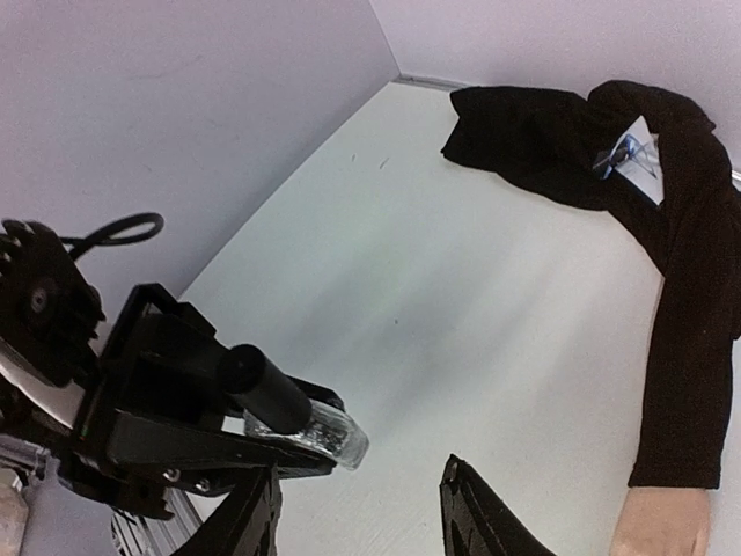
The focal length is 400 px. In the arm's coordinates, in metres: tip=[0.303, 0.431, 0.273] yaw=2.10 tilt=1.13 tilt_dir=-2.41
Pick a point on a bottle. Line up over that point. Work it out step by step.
Bottle: at (324, 431)
Where the gripper would land: (484, 506)
Offset right in the picture ≈ -0.021 m
Offset up in the picture ≈ 0.018 m
Picture right, in the arm's axes = (cos(yaw), sin(yaw)) = (cos(2.10), sin(2.10)) = (-0.505, 0.863)
Picture up, in the arm's axes = (-sin(yaw), cos(yaw)) = (-0.863, -0.505)
Move = offset right × picture right + offset up × picture up = -0.021 × (-0.505, 0.863) + 0.018 × (-0.863, -0.505) = (-0.005, -0.027) m
New position = tip + move = (0.303, 0.431) + (-0.005, -0.027) = (0.298, 0.404) m
Distance to move = √((-0.005)² + (-0.027)²) = 0.027 m
Lined up already (within 0.02 m)? 0.027 ≥ 0.02, so no
